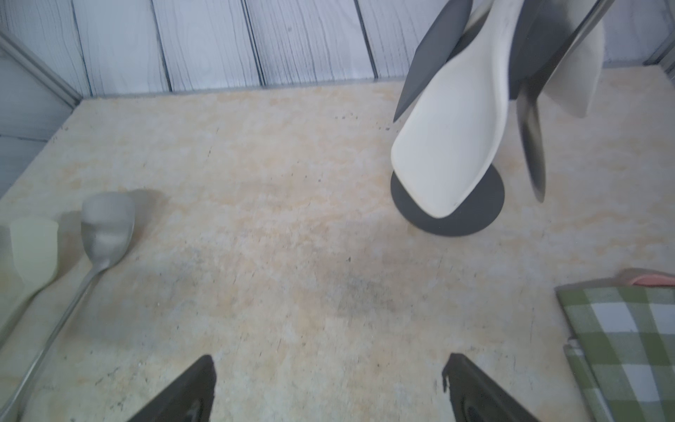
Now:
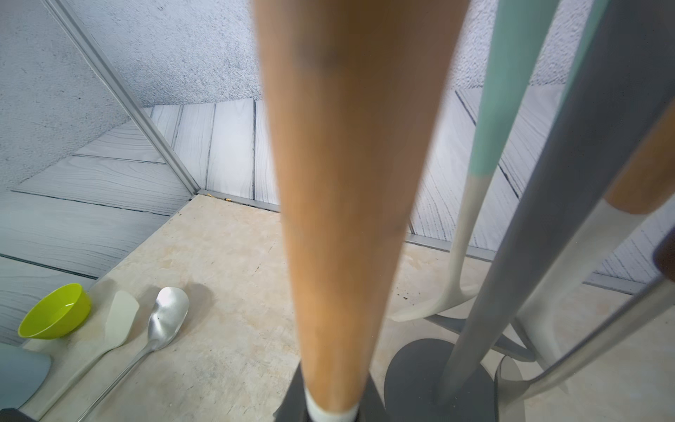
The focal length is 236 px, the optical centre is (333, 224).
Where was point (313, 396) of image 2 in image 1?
moved
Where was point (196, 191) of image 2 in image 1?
[78, 101]
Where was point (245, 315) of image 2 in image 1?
[215, 198]
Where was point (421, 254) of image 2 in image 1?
[392, 88]
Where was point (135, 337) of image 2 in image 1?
[70, 268]
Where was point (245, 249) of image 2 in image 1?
[184, 139]
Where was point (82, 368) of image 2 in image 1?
[5, 323]
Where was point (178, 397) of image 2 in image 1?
[164, 295]
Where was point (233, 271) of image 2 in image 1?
[178, 164]
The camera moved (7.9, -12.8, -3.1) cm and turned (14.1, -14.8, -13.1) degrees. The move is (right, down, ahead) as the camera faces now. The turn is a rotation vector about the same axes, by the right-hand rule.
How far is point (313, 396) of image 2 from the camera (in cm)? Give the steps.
Same point in image 1: it moved, so can't triangulate
Depth by eye ≈ 6.8 cm
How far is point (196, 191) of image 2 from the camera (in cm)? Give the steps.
Same point in image 1: (78, 101)
Lens distortion: small, but non-square pixels can throw off triangulation
Depth by eye ≈ 79.4 cm
